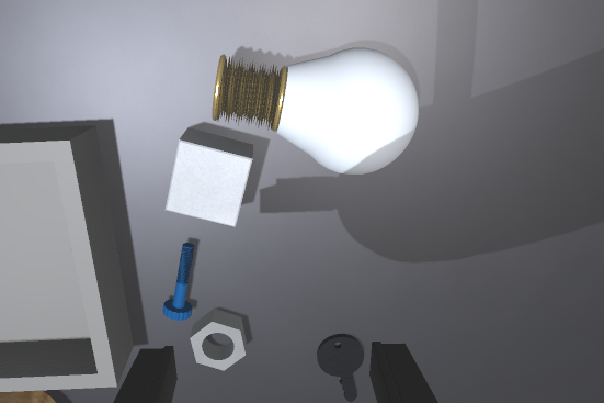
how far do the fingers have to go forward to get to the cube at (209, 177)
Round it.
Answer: Approx. 9 centimeters.
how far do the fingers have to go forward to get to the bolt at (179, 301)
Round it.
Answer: Approx. 11 centimeters.
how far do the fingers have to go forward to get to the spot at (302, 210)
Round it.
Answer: Approx. 12 centimeters.
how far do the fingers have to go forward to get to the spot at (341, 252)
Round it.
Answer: Approx. 12 centimeters.
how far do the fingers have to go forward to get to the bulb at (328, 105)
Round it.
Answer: Approx. 8 centimeters.
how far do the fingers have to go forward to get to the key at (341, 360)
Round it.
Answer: Approx. 11 centimeters.
